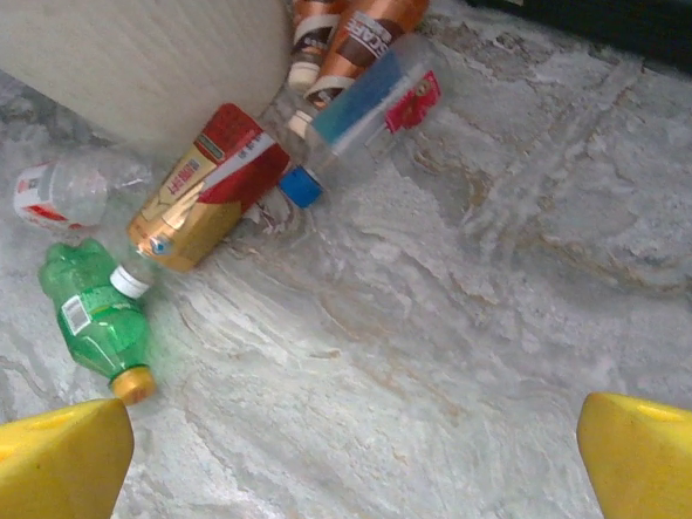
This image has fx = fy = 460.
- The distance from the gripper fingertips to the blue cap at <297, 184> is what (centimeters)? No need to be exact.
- approx 29 centimeters
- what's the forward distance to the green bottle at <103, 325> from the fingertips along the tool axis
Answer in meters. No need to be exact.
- The green bottle at <103, 325>: 0.23 meters.
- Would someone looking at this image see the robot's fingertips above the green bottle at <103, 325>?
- No.
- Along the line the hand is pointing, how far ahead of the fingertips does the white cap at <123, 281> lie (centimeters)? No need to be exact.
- 26 centimeters ahead.
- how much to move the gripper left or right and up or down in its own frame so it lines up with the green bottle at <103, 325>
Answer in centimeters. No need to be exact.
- It's 20 centimeters to the left and 14 centimeters down.
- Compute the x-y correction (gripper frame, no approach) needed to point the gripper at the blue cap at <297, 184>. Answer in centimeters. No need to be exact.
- Aligning the claw with the blue cap at <297, 184> in gripper coordinates takes 4 centimeters to the left and 4 centimeters down.
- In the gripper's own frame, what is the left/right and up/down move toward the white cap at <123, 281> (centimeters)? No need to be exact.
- Aligning the claw with the white cap at <123, 281> in the gripper frame takes 19 centimeters to the left and 12 centimeters down.
